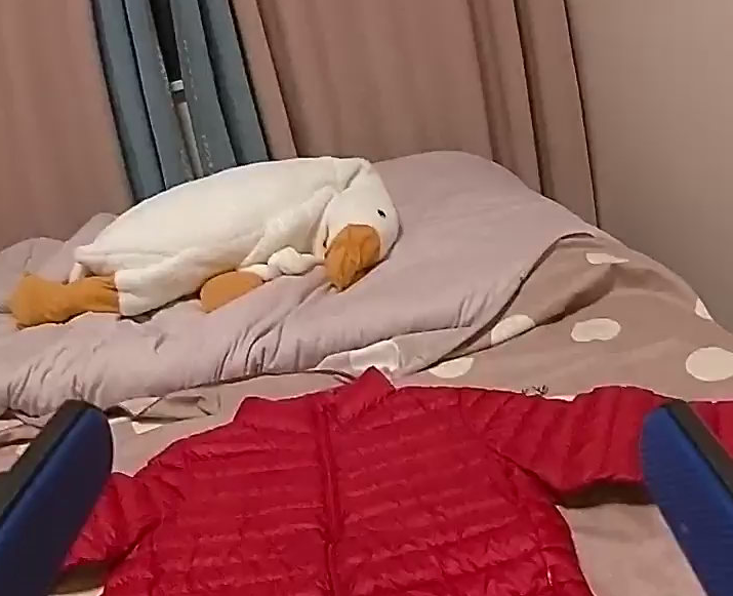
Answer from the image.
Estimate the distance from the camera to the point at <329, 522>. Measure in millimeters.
555 millimetres

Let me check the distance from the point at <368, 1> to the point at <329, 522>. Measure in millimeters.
1361 millimetres

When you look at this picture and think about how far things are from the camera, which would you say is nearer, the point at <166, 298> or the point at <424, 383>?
the point at <424, 383>

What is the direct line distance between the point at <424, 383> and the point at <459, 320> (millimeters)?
129 millimetres

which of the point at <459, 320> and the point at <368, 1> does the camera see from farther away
the point at <368, 1>

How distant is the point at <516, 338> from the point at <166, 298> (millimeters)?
571 millimetres

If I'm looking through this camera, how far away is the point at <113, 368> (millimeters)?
837 millimetres

